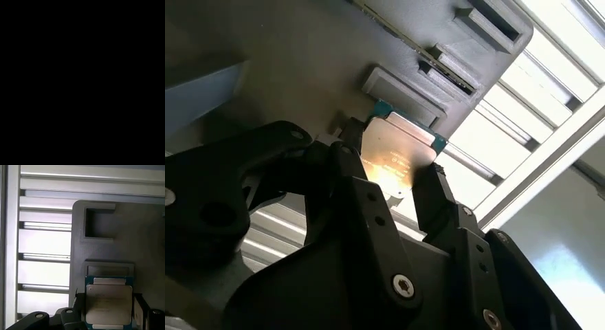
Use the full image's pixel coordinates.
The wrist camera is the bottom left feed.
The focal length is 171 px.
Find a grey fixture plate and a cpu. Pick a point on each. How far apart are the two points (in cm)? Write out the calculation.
Grey fixture plate: pixel (151, 254), depth ≈ 20.5 cm
Cpu: pixel (109, 303), depth ≈ 15.6 cm
Difference in the image plane ≈ 7.0 cm
Depth difference = 20.5 - 15.6 = 4.9 cm
Straight-line distance = sqrt(difference in the image plane^2 + depth difference^2) = sqrt(7.0^2 + 4.9^2) = 8.5 cm
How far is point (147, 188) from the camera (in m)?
0.206
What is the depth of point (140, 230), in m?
0.202
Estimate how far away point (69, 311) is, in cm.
11.8
